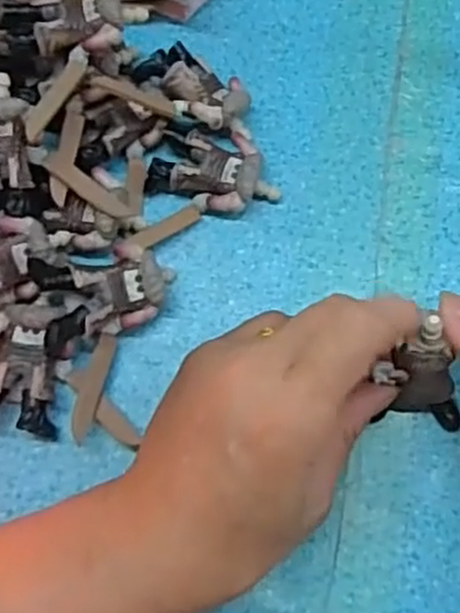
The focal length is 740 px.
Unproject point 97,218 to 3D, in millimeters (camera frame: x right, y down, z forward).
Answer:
(-58, -40, 329)

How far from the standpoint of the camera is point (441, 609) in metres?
0.303

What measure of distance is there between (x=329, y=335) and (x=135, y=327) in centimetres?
11.2

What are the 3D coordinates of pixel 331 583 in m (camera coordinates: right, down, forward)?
(0.041, 0.105, 0.308)

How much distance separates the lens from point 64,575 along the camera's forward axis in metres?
0.263

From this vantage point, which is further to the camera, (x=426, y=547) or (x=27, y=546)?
(x=426, y=547)

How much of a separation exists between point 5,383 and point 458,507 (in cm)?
19.2

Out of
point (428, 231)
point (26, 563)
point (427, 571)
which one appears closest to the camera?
point (26, 563)

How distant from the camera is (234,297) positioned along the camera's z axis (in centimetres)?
33.8

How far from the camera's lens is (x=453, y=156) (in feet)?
1.132

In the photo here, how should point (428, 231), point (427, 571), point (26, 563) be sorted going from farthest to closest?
point (428, 231), point (427, 571), point (26, 563)

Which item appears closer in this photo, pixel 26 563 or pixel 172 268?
pixel 26 563

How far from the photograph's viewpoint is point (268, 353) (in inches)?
10.11

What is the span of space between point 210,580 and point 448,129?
22.6cm

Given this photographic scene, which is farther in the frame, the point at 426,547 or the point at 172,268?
the point at 172,268

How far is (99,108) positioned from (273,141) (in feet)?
0.276

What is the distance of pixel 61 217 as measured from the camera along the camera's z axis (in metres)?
0.334

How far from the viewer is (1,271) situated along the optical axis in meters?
0.315

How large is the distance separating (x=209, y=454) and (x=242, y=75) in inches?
7.72

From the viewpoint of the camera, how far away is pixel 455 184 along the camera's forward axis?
0.341 m

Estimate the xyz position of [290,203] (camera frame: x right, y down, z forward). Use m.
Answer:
(0.029, -0.050, 0.346)

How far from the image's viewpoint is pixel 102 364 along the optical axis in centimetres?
32.2

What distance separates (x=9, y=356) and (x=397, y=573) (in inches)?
7.03
